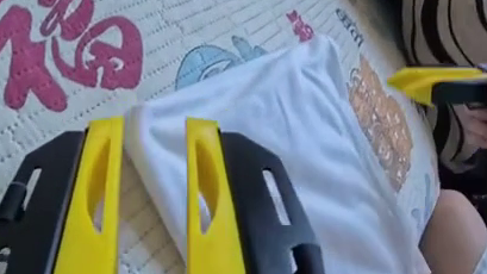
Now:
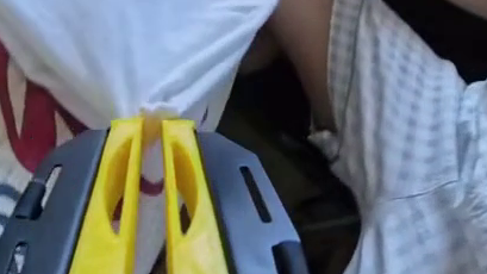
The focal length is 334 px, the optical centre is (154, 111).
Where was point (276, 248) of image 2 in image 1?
on the gripper
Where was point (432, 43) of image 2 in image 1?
out of view
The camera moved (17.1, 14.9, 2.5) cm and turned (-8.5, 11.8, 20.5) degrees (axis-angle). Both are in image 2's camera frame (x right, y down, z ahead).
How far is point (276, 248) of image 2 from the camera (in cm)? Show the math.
In image 1: it moves with the camera, so can't triangulate
Depth by eye ~ 7.3 cm
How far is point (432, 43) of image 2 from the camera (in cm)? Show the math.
In image 1: out of view, so can't triangulate
Depth by eye ~ 33.1 cm
